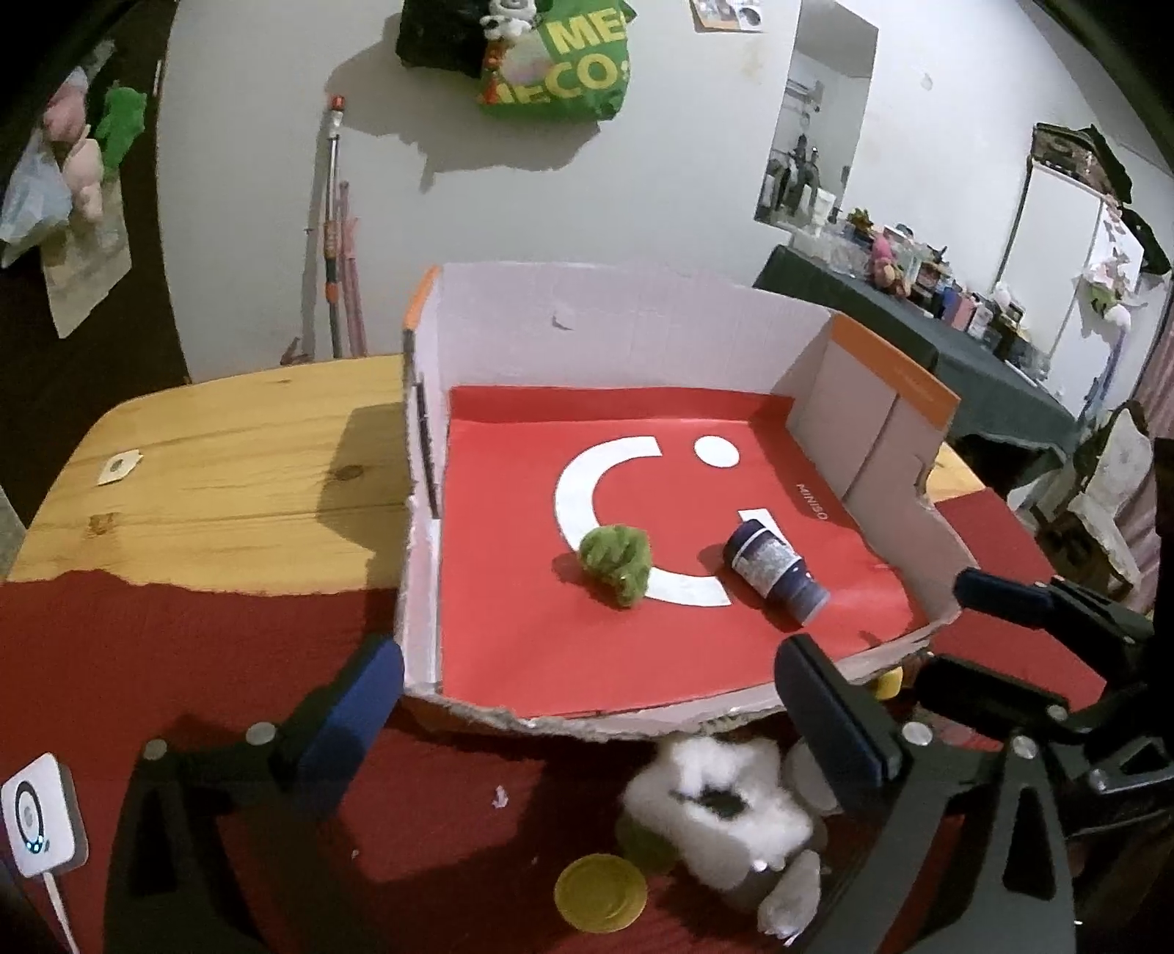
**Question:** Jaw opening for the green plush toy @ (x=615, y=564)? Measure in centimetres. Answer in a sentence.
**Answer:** The physical width of the green plush toy @ (x=615, y=564) comes out to 3.5 cm.

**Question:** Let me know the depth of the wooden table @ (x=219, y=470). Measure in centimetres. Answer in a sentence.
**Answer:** The wooden table @ (x=219, y=470) sits 23.7 cm from the camera.

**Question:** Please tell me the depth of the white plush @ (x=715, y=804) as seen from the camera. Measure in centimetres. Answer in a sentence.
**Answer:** The white plush @ (x=715, y=804) appears at a camera distance of 11.6 cm.

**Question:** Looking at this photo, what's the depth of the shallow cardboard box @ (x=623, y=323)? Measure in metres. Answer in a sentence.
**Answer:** The shallow cardboard box @ (x=623, y=323) lies at roughly 0.269 m from the camera.

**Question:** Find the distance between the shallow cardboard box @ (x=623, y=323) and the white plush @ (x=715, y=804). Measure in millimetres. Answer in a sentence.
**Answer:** Between the shallow cardboard box @ (x=623, y=323) and the white plush @ (x=715, y=804), the distance is 261 mm.

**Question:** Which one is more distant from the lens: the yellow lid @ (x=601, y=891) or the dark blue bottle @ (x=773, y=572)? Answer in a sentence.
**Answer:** In this photo, of the yellow lid @ (x=601, y=891) and the dark blue bottle @ (x=773, y=572), the more distant one is the dark blue bottle.

